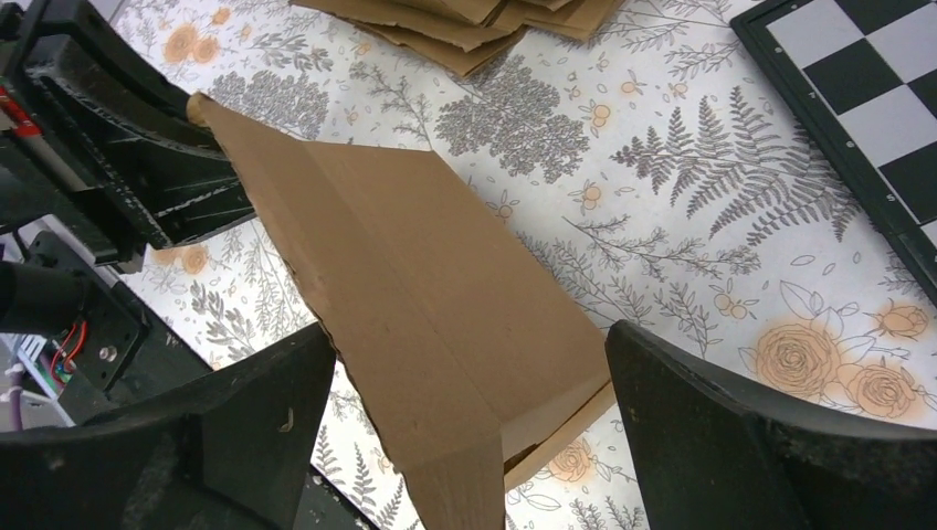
<question>Suppose you stand behind the camera facing the same way. Which shoulder, left or right, is the chessboard at <844, 52> farther from?</question>
<answer>Left.</answer>
<question>Should the operator aim the camera further left or right to push the chessboard at <844, 52> out of the frame sooner?</question>
<answer>Left.</answer>
